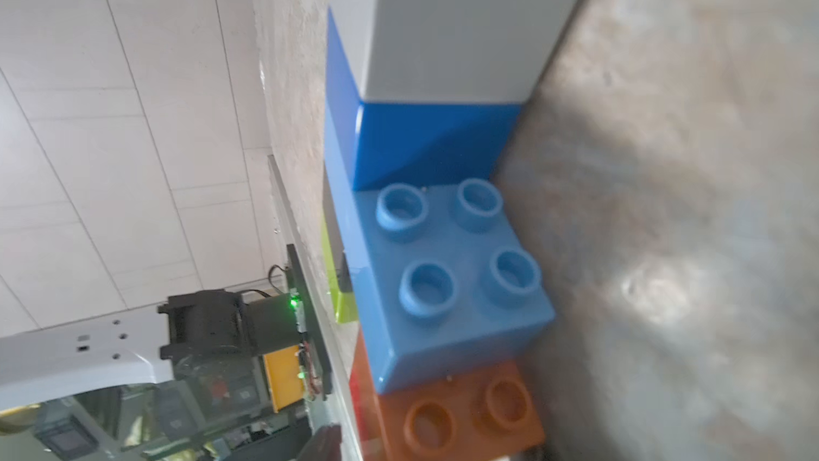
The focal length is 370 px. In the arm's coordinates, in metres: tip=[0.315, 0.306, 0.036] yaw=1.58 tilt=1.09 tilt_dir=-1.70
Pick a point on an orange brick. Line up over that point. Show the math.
Orange brick: at (458, 423)
Spot straight below the gripper: (495, 406)
Error right in the picture ≈ 0.017 m (as if seen from straight overhead; perspective puts the point's pixel left of the landing spot)
Error up in the picture ≈ 0.020 m (as if seen from straight overhead; perspective puts the point's pixel below the landing spot)
Picture right, in the arm's axes = (cos(yaw), sin(yaw)) = (cos(1.58), sin(1.58)) = (-0.009, 1.000)
Picture up, in the arm's axes = (-sin(yaw), cos(yaw)) = (-1.000, -0.009)
Move = error right × picture right + error up × picture up = 0.017 × (-0.009, 1.000) + 0.020 × (-1.000, -0.009) = (-0.020, 0.017) m
Goal = tip + move = (0.315, 0.306) + (-0.020, 0.017) = (0.295, 0.323) m
Length of the move = √((-0.020)² + 0.017²) = 0.026 m
Lined up before moving (within 0.02 m)? 0.026 ≥ 0.02, so no
